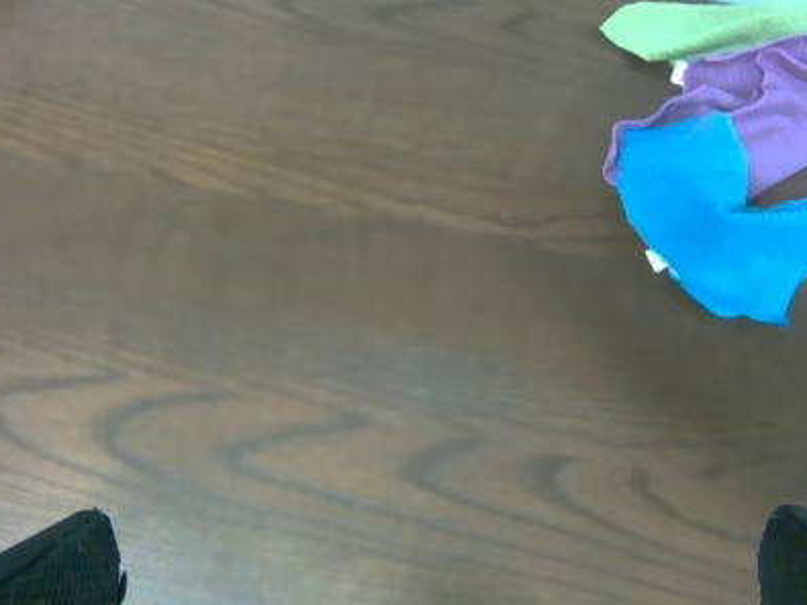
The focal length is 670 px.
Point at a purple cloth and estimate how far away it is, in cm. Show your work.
Position in the image: (787, 86)
Edge pixels: (723, 58), (755, 193)
Size in the image = √((755 - 723)² + (193 - 58)²) = 139 px
Real size ≈ 13.3 cm
Depth = focal length · real size / size in the image = 670 · 13.3 / 139 = 64.1 cm
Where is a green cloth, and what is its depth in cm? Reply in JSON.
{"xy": [669, 31], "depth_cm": 67.4}
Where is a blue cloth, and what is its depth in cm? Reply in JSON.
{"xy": [742, 250], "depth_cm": 51.3}
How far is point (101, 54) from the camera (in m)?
0.644
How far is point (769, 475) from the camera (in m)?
0.512
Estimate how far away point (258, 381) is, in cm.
52.0
